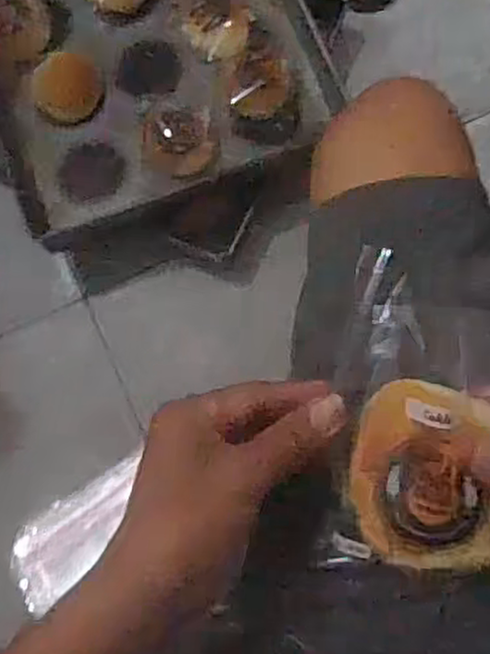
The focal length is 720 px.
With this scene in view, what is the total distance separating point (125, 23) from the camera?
36.34 inches

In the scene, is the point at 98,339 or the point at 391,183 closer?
the point at 391,183

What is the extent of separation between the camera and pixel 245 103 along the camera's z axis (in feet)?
2.94

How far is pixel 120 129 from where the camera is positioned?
35.86 inches

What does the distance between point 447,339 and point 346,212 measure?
0.337 feet

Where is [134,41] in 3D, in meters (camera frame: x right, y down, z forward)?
(-0.144, -0.374, 0.918)

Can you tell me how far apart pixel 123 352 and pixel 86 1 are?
0.48 meters

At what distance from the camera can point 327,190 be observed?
45.4 cm

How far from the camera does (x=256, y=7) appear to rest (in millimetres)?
895

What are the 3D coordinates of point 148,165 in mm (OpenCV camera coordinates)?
(-124, -209, 911)

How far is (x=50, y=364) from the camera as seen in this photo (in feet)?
3.12

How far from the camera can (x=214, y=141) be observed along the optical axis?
904mm

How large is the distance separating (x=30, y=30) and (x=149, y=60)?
16.1cm

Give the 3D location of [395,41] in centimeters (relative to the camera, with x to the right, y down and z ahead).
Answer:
(21.5, -41.0, 100.3)

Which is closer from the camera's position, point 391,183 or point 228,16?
point 391,183

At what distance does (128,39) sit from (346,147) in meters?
0.57

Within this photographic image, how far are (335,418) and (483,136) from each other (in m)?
0.74

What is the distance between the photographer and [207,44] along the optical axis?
89.8 cm

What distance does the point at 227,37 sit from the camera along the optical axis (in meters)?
0.90

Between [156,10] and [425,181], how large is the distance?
0.61 m

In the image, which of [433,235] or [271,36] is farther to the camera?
[271,36]
